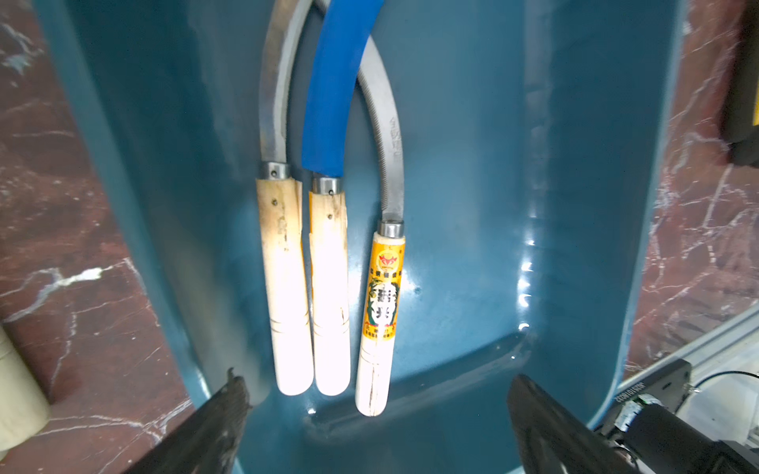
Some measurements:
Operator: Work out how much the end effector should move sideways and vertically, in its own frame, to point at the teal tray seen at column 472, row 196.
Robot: right 2.8 inches, up 0.9 inches
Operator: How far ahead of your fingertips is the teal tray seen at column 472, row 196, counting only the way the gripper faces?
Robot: 5.0 inches
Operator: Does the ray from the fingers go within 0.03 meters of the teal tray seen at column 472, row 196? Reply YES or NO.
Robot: NO
